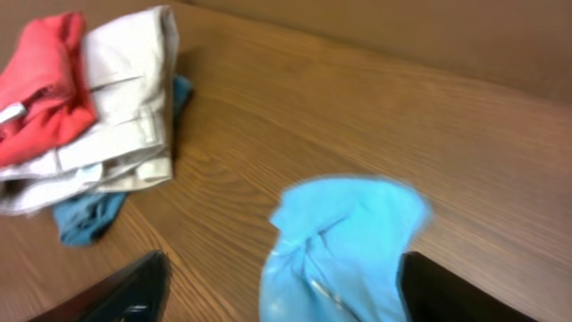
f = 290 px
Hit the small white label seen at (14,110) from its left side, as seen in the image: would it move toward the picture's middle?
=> yes
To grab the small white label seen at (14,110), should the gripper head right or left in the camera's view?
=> left
